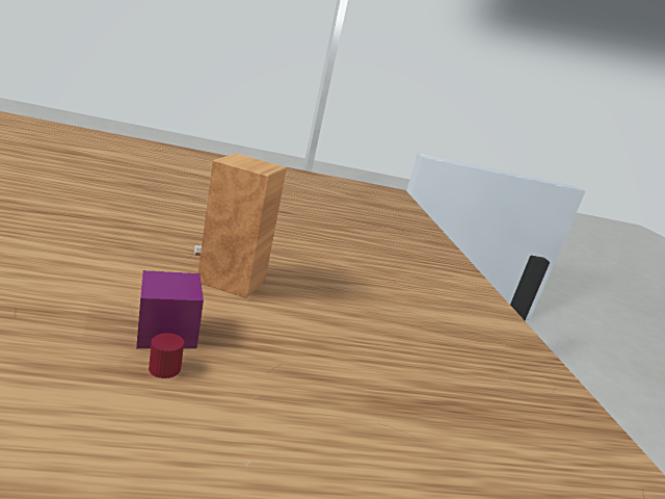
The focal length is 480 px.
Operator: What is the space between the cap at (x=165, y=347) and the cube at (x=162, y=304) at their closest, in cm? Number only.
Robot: 1
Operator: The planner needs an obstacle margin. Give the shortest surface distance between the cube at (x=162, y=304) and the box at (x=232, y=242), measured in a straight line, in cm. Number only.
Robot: 5
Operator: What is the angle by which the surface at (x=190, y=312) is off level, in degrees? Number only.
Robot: 90
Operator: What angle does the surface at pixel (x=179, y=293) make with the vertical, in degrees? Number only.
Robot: 89
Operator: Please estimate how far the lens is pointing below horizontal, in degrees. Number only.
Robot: 21
